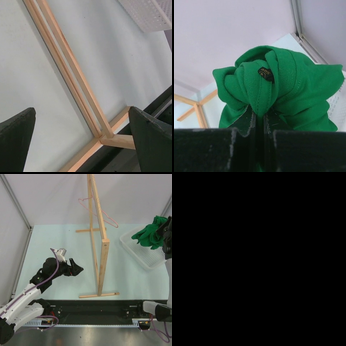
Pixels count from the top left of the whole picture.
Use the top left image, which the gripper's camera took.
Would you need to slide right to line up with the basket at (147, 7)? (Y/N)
Y
